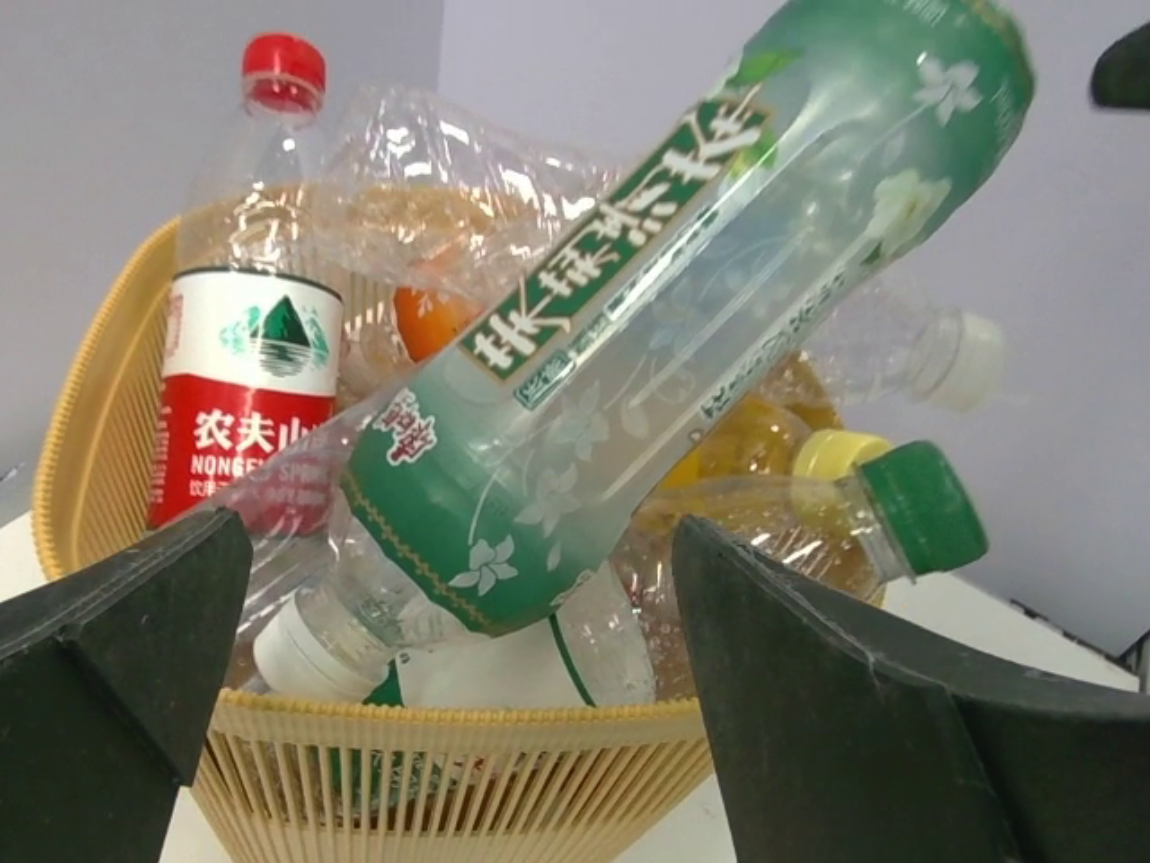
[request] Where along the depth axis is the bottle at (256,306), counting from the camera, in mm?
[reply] Estimated at 267 millimeters.
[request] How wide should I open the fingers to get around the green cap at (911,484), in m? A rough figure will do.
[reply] 0.02 meters wide.
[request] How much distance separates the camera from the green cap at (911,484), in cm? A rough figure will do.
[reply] It's 19 centimeters away.
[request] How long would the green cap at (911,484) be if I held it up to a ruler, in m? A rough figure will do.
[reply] My estimate is 0.03 meters.
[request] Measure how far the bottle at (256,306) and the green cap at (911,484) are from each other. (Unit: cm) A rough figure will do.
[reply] It's about 21 centimeters.
